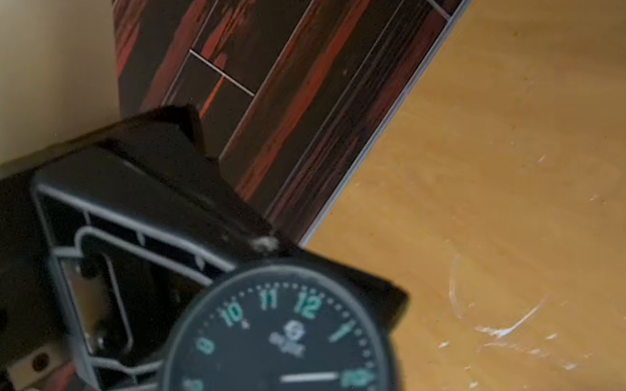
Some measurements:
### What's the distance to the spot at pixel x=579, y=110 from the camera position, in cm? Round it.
50 centimeters

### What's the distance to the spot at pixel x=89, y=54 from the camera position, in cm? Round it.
12 centimeters

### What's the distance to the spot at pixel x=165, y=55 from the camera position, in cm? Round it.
64 centimeters

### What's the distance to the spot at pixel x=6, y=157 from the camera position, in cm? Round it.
11 centimeters

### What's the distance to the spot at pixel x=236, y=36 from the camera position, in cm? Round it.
67 centimeters

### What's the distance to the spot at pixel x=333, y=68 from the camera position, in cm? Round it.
75 centimeters

